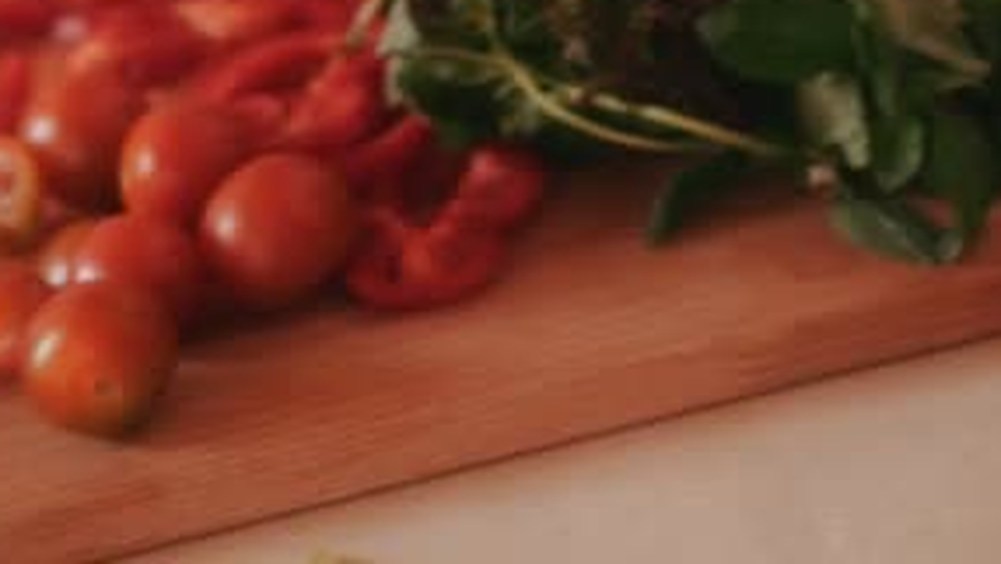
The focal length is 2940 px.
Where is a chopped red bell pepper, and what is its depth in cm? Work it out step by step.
Location: (421, 264)
Edges: (348, 267), (502, 257)
Size in pixels = √((502 − 348)² + (267 − 257)²) = 154 px
Actual size ≈ 3.1 cm
Depth = focal length × actual size ÷ size in pixels = 2940 × 3.1 ÷ 154 = 59.2 cm
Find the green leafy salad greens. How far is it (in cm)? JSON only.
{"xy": [757, 15], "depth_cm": 56.4}
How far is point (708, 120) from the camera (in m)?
0.589
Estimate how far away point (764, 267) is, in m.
0.580
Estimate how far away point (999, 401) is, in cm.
55.2
